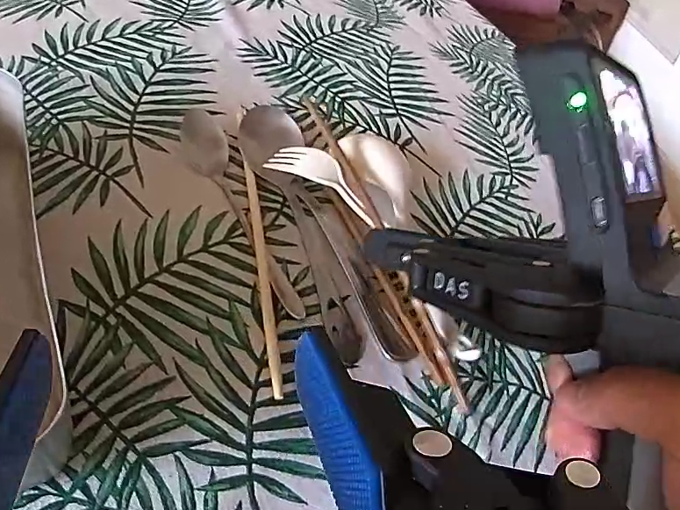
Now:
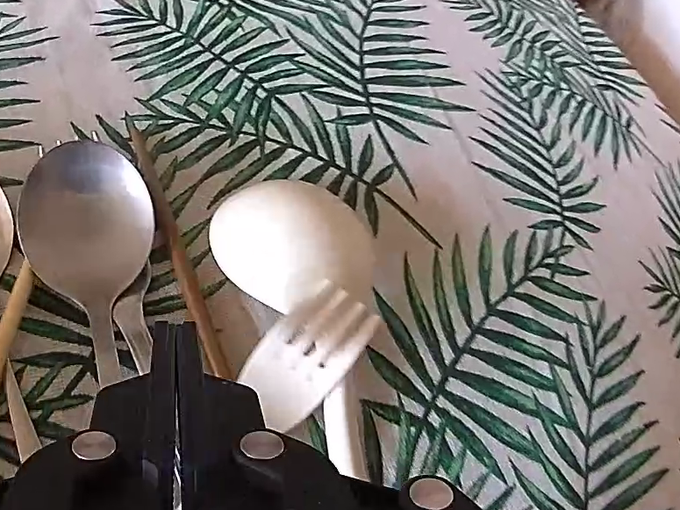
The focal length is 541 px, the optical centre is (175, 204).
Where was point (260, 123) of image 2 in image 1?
[340, 113]
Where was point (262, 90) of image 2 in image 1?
[338, 97]
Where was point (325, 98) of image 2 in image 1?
[372, 104]
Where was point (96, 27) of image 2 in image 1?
[239, 57]
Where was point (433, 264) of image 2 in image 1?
[438, 183]
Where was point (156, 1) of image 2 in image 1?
[268, 46]
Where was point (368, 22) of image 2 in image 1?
[390, 65]
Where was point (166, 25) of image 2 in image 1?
[278, 59]
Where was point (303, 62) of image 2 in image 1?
[357, 85]
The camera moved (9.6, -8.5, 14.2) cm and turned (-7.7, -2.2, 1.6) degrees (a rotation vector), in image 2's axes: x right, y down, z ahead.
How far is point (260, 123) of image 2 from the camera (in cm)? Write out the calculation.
Same point in image 1: (340, 113)
Lens distortion: too large to triangulate
Estimated depth ≈ 21.1 cm
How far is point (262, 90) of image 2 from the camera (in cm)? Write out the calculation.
Same point in image 1: (338, 97)
Lens distortion: too large to triangulate
Estimated depth ≈ 22.1 cm
